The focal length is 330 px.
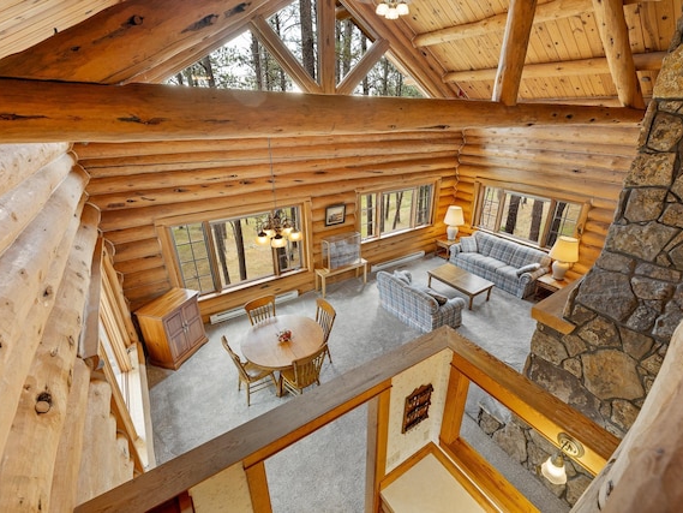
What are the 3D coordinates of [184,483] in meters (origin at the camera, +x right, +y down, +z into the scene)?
(-0.60, 0.87, 1.30)

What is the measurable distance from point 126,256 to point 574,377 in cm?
542

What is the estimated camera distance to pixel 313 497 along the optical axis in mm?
3067

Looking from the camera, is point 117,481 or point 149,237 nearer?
point 117,481

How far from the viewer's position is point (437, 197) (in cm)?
759

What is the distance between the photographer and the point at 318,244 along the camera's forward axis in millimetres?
6311

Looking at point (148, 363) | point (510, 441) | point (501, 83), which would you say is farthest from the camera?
point (148, 363)

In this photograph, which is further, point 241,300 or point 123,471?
point 241,300

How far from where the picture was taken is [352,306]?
5965 millimetres

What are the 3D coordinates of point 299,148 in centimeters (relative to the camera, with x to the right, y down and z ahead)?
(-65, -170, 529)

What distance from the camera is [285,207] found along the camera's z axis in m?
5.67

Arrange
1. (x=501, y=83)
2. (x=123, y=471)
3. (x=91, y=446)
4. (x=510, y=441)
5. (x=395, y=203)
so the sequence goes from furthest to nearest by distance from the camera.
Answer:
(x=395, y=203)
(x=510, y=441)
(x=501, y=83)
(x=123, y=471)
(x=91, y=446)

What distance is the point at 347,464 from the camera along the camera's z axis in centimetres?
333

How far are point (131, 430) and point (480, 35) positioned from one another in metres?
6.05

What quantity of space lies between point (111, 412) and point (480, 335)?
4643 millimetres

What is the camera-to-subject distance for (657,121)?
2239mm

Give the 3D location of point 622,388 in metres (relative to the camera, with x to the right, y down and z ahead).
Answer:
(2.23, 1.05, 2.56)

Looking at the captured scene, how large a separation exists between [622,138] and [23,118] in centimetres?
670

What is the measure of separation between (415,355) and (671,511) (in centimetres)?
161

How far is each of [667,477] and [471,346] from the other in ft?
5.67

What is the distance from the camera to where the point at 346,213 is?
21.2 feet

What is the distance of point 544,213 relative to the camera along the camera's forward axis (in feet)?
31.3

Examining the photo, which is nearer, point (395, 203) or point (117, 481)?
point (117, 481)
